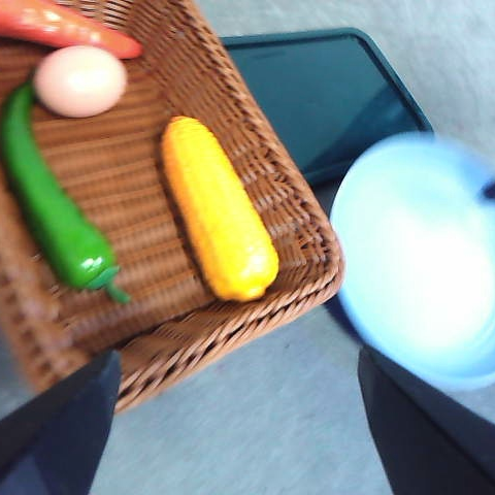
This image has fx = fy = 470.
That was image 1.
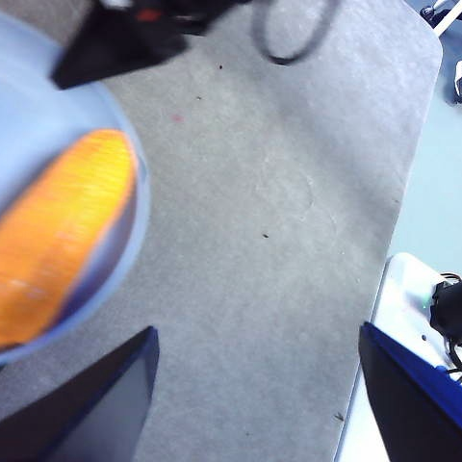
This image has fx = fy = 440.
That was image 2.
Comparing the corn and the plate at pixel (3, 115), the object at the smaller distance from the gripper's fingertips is the corn.
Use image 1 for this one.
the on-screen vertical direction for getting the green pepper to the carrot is up
